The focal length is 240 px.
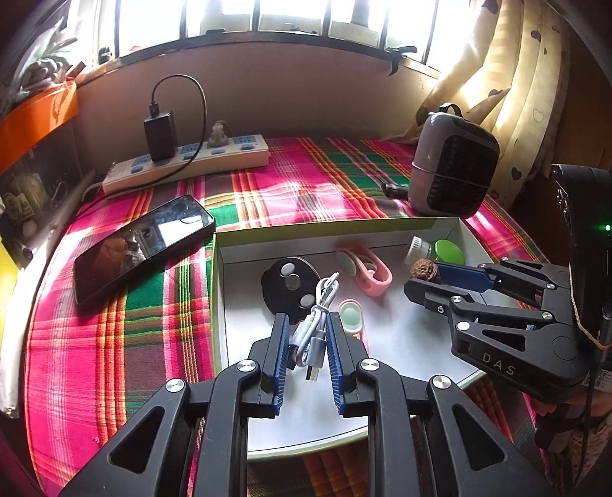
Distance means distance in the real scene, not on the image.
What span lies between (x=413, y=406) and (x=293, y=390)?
0.085 meters

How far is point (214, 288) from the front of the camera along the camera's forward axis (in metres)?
0.134

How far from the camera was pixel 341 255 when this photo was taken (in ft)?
0.623

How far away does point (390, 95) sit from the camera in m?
0.425

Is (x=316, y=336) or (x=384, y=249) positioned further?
(x=384, y=249)

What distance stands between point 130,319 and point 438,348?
0.791 ft

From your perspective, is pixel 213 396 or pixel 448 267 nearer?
pixel 213 396

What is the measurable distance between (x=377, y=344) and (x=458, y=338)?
0.217 feet

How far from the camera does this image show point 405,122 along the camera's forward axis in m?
0.479

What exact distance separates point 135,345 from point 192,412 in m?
0.112

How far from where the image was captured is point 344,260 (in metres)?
0.189

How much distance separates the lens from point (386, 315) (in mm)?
170

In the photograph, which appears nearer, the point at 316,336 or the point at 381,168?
the point at 316,336

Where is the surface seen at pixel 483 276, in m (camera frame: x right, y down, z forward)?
(0.133, 0.013, 0.140)

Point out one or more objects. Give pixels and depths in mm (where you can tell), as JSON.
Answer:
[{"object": "pink clip", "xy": [365, 266], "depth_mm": 181}, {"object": "white tray", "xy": [390, 337], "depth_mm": 158}, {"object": "walnut", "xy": [424, 268], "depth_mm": 163}, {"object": "power strip", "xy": [223, 162], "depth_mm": 286}, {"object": "coiled grey USB cable", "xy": [316, 329]}, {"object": "phone", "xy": [142, 245], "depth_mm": 180}]

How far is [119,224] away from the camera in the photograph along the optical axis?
0.695ft

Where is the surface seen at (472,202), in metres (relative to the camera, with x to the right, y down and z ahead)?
(0.212, -0.074, 0.240)

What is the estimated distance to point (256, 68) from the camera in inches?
12.78
